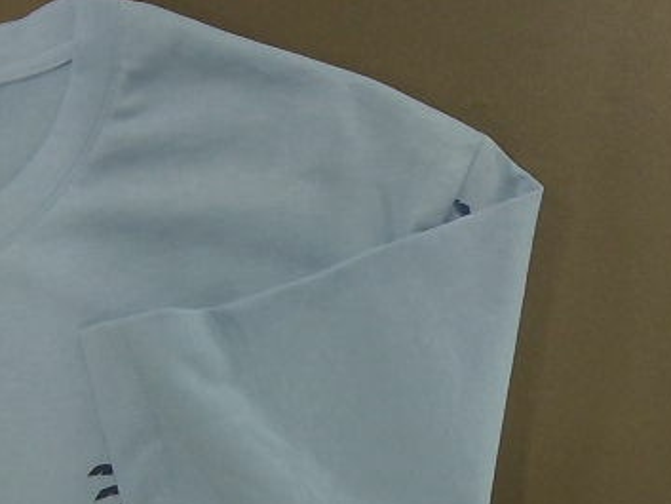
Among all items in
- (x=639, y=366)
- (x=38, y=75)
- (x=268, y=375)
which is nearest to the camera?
(x=639, y=366)

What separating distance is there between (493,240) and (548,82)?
0.062 metres

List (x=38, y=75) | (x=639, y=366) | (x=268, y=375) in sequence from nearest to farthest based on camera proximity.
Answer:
(x=639, y=366), (x=268, y=375), (x=38, y=75)

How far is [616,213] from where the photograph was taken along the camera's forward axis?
31.4 cm

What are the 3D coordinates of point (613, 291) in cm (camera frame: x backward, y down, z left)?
(-31.1, 1.4, -10.0)

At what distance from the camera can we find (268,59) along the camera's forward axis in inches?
13.48

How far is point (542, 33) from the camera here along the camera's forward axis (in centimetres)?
32.7

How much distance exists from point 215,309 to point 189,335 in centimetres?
1.4

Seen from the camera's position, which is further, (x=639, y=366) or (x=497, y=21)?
(x=497, y=21)

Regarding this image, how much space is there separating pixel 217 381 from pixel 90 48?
137 millimetres

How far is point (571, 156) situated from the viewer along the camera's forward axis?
1.049ft

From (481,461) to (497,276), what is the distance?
0.067m

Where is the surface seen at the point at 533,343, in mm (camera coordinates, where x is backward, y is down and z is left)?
(-313, 33, -72)

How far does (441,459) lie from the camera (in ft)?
1.019

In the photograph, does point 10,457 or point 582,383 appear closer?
point 582,383

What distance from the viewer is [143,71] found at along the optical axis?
0.351 m

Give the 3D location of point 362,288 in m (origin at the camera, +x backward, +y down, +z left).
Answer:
(-0.326, 0.013, -0.010)

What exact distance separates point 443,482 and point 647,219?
0.395 ft

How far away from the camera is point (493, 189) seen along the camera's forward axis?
0.320 meters

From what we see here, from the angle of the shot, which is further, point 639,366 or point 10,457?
point 10,457

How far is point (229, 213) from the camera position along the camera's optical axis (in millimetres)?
339

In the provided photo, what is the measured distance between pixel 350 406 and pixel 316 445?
0.063ft

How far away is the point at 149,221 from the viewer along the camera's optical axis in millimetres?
343
